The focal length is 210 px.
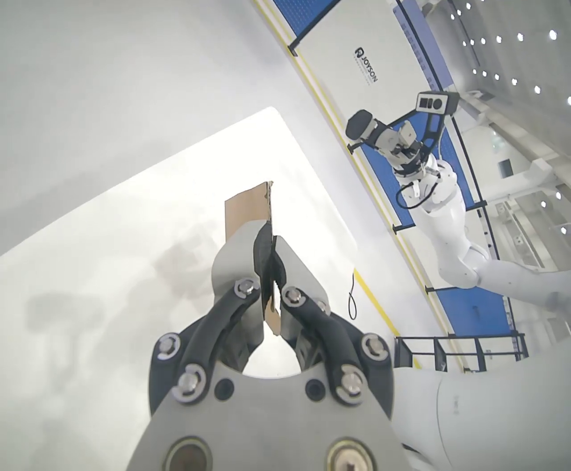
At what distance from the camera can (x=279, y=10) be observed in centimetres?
233.9

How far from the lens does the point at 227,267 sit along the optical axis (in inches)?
4.12

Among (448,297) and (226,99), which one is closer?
(226,99)

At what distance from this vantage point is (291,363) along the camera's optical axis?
0.431 meters

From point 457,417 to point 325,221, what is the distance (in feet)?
1.839

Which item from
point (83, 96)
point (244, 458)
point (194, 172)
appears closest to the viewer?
point (244, 458)

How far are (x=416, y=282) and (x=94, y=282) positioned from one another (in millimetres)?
4074

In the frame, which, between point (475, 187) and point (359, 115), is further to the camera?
point (475, 187)

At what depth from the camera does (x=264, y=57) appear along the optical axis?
201.9 centimetres

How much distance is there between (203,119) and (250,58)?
1.077 metres

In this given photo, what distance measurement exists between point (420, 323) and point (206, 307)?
365.3cm

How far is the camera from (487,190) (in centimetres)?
415.1

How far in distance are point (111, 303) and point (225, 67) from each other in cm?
189.5

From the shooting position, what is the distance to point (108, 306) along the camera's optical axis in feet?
0.799

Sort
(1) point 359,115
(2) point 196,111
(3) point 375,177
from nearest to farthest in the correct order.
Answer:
(1) point 359,115 → (2) point 196,111 → (3) point 375,177

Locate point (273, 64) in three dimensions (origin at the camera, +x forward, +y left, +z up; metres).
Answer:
(2.111, -0.002, 1.792)

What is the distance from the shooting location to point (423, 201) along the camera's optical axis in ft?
1.439

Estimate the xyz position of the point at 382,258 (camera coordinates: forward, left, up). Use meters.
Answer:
(2.707, -1.407, -0.245)

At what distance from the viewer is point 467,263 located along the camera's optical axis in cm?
54.2

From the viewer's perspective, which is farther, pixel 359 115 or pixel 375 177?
pixel 375 177

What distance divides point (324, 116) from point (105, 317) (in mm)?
3066

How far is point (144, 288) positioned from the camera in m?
0.276

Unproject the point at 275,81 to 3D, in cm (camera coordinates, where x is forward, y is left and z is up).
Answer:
(202.7, -2.4, 153.3)
